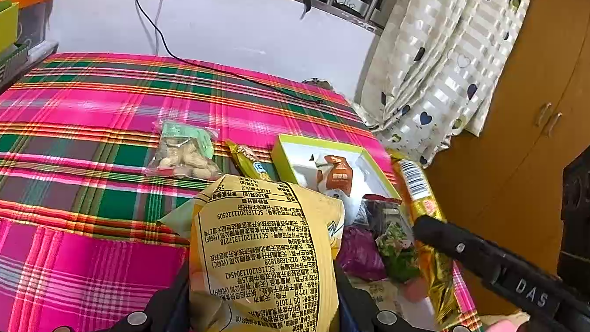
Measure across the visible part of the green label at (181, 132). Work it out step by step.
Real span ≈ 6.3 cm
Edge pixels: (162, 123), (213, 147)
Span in pixels = √((213 − 162)² + (147 − 123)²) = 56 px
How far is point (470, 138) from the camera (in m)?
0.792
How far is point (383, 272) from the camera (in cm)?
23.9
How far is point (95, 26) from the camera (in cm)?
55.4
